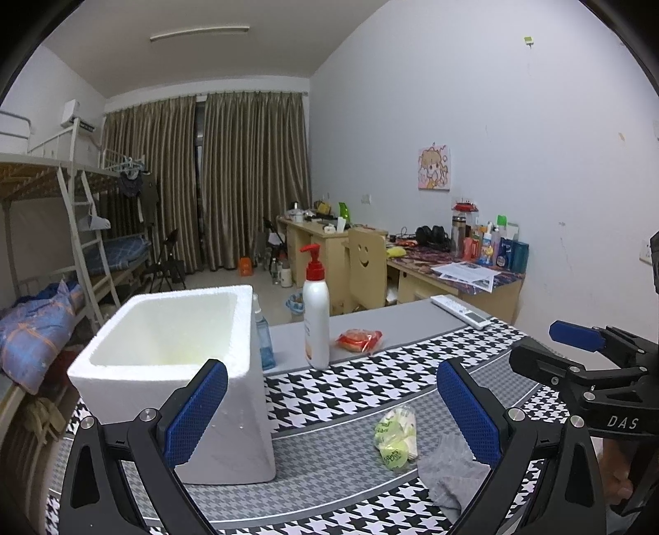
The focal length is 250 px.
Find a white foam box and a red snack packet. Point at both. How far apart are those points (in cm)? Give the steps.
White foam box: at (159, 338), depth ~ 27.4 cm
Red snack packet: at (358, 340), depth ~ 45.2 cm
Difference across the image ~ 27.7 cm
Depth difference = 45.2 - 27.4 = 17.8 cm
Straight-line distance = sqrt(difference across the image**2 + depth difference**2) = sqrt(27.7**2 + 17.8**2) = 32.9 cm
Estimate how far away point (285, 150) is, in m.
3.410
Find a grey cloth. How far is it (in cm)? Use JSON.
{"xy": [449, 472], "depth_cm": 20.0}
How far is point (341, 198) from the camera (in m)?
2.804
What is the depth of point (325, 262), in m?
1.956
